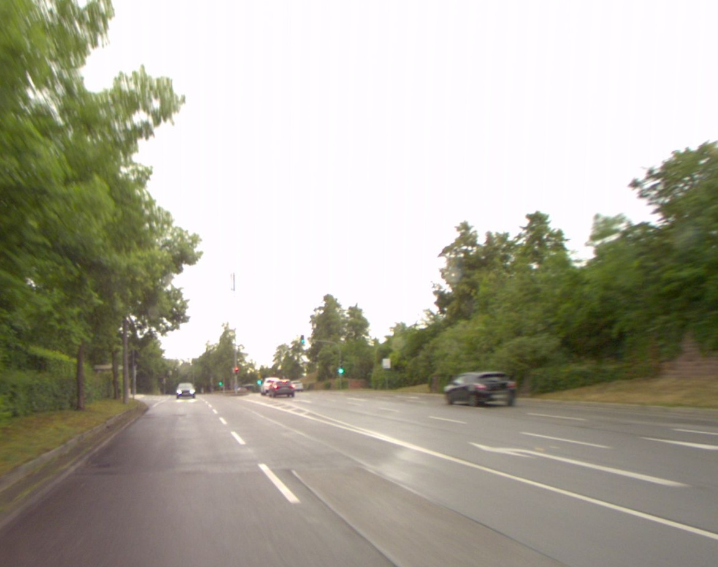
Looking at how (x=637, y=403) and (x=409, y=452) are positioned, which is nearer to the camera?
(x=409, y=452)

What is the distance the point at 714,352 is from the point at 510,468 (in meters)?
16.4

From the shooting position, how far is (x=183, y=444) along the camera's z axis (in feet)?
42.8

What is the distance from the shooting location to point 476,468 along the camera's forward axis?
30.9ft

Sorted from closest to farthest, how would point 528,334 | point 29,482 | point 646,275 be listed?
point 29,482 → point 646,275 → point 528,334

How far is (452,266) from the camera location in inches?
1907

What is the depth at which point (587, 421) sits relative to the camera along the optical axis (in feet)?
55.9

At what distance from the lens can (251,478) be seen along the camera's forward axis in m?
8.34

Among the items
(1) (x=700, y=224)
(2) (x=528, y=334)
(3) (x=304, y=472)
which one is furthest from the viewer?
(2) (x=528, y=334)

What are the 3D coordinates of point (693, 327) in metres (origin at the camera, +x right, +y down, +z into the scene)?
(11.01, 1.88, 24.14)

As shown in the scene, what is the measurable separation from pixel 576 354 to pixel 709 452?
18443 mm

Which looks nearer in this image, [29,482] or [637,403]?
[29,482]

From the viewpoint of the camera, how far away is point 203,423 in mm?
17724

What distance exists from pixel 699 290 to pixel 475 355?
43.2 feet

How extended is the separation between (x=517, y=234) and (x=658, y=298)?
48118 mm

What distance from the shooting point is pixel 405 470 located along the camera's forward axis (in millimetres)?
9103

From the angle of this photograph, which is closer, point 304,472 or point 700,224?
point 304,472

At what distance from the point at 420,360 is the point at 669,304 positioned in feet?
90.4

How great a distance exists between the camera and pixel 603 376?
27.5 m

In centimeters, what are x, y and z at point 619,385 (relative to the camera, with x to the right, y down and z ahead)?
(945, 418, 2539)

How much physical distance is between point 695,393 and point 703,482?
559 inches

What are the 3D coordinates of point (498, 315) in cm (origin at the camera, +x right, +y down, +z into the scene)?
(771, 219, 3866)

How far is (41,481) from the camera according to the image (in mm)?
7263
